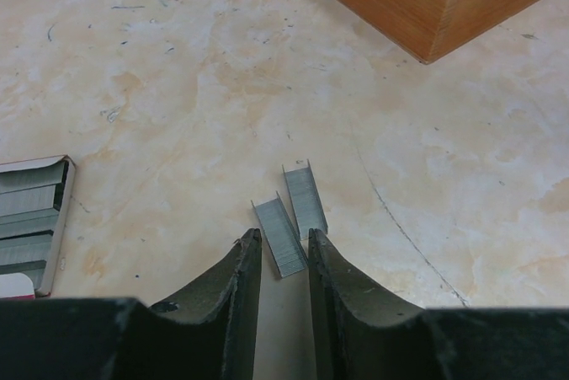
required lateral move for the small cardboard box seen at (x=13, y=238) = Left
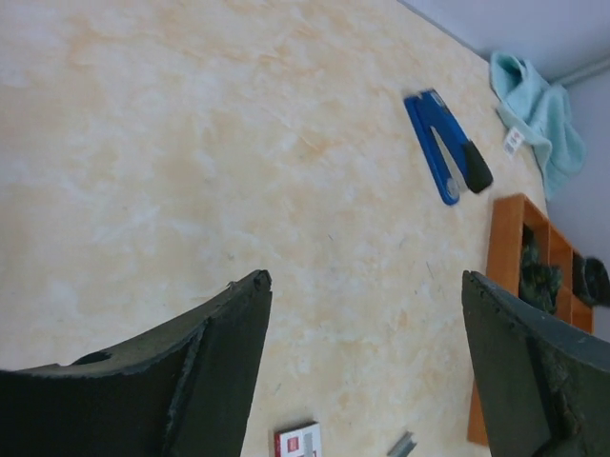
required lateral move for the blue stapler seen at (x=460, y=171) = Right
